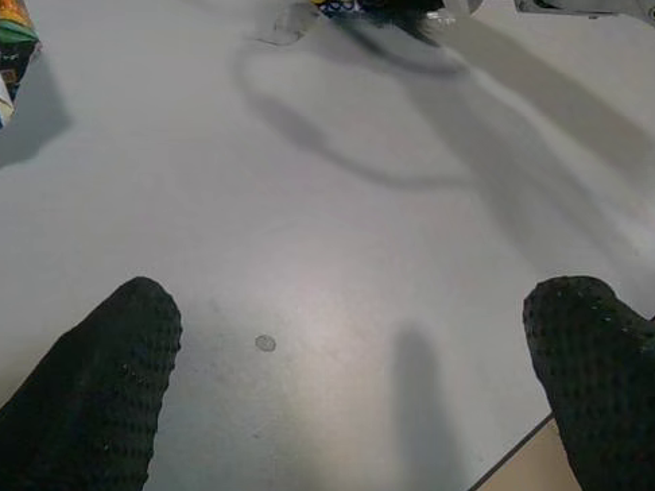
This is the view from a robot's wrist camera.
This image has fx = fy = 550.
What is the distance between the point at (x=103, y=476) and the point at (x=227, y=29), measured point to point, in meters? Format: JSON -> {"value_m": 0.217}
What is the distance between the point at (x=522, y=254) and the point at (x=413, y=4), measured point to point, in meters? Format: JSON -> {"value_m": 0.157}
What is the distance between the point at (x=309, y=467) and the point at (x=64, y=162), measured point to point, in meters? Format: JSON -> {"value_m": 0.114}
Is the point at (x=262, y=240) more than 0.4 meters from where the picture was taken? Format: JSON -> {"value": false}
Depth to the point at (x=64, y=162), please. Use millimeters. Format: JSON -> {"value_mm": 164}
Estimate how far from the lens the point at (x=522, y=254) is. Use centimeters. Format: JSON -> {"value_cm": 22.3}
